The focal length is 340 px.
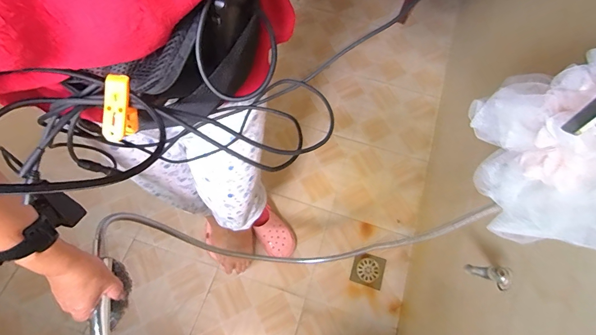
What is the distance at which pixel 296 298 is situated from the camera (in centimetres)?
107.7

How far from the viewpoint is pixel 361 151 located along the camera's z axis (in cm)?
129.2

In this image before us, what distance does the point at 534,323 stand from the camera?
20.06 inches

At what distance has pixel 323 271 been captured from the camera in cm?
111.5

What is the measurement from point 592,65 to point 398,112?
1.040m

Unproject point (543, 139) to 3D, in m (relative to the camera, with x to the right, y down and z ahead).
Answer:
(0.237, -0.027, 0.330)

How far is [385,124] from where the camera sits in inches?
52.33

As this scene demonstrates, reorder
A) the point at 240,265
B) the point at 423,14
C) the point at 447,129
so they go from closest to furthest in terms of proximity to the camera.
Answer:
the point at 240,265, the point at 447,129, the point at 423,14

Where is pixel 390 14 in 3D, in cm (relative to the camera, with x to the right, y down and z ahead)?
(40.1, -66.3, 148.7)

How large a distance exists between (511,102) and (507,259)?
0.369 meters

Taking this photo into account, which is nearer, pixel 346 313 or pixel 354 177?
pixel 346 313

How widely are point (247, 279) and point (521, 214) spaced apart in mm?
879

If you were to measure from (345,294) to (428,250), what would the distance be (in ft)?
0.963

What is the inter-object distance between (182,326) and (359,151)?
0.832 m

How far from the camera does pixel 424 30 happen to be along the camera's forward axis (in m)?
1.473

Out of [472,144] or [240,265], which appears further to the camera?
[472,144]

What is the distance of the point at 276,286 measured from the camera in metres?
1.090

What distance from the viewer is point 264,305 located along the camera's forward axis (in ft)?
3.499

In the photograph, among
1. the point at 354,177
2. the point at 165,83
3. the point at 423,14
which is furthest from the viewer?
the point at 423,14

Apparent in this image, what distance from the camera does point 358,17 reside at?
1543 mm

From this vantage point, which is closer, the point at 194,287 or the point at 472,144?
the point at 194,287

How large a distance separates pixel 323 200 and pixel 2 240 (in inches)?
37.21

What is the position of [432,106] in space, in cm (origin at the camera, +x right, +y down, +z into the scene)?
(53.1, -24.3, 135.5)
